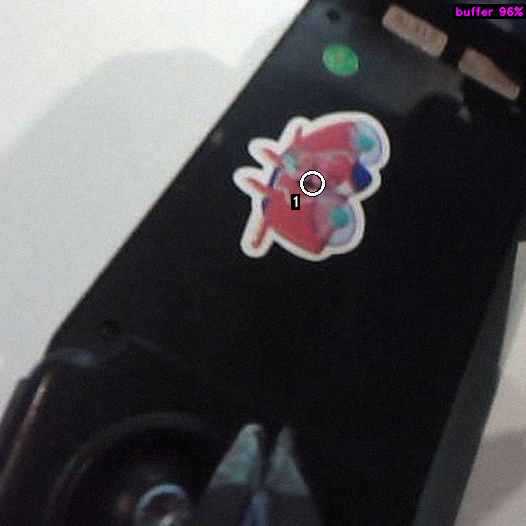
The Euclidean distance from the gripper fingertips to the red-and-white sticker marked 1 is 7.8 cm.
